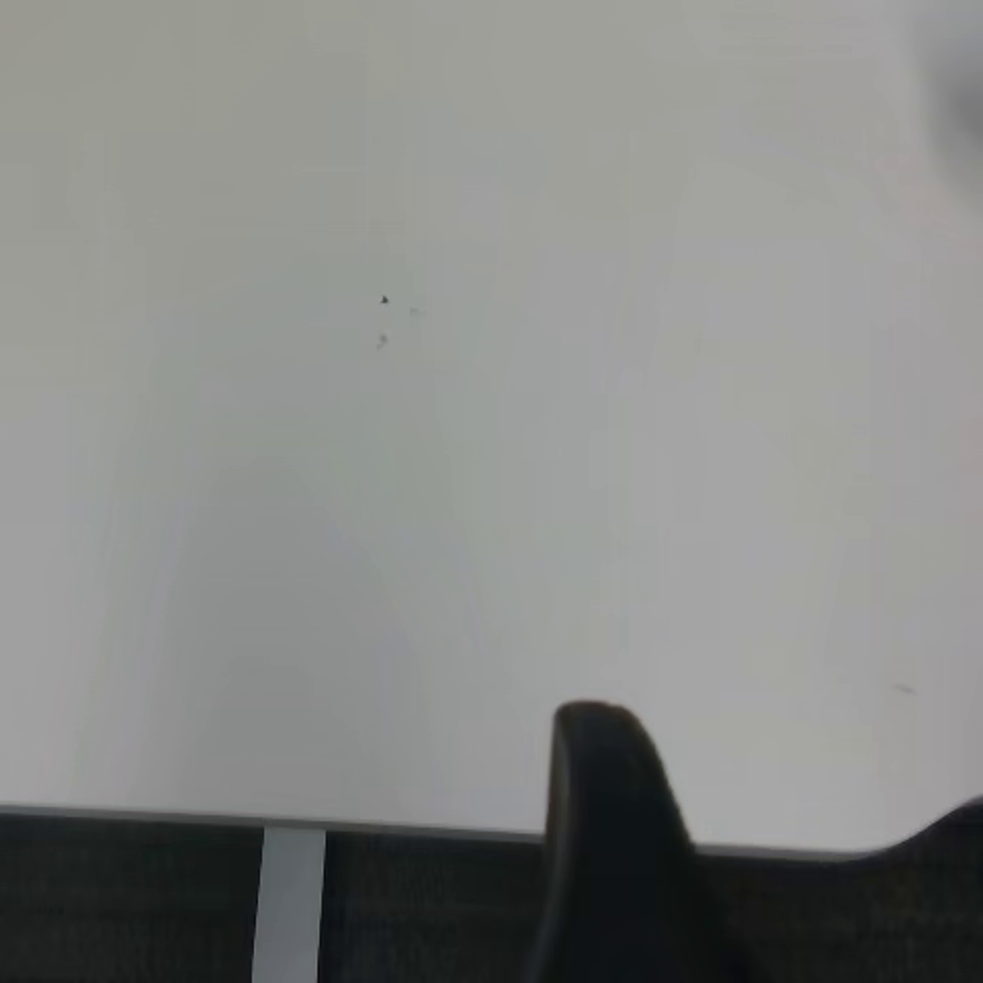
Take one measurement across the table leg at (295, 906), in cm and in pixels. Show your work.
Real span ~ 6.3 cm
Edge pixels: (258, 904), (319, 908)
Apparent span = sqrt((319 - 258)**2 + (908 - 904)**2) = 61 px
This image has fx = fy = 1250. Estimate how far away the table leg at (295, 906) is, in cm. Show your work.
Distance from the camera = focal length * real span / apparent span = 1250 * 6.3 / 61 = 129.1 cm
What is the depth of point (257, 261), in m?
0.583
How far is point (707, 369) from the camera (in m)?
0.542
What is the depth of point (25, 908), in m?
1.324
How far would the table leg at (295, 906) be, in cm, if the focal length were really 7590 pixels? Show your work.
Distance from the camera = focal length * real span / apparent span = 7590 * 6.3 / 61 = 783.9 cm
